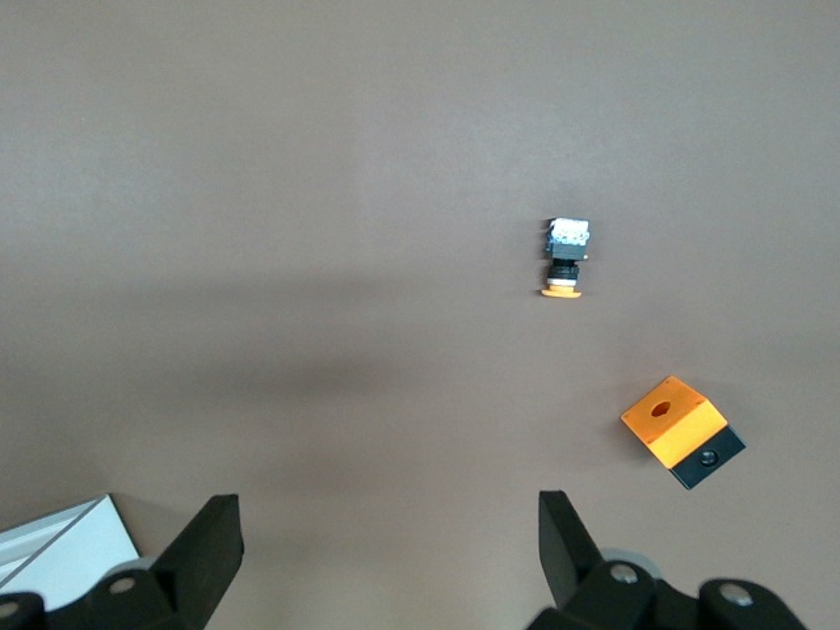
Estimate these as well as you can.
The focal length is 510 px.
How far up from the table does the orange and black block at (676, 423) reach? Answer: 7.7 cm.
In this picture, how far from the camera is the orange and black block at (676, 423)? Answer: 47.6 cm.
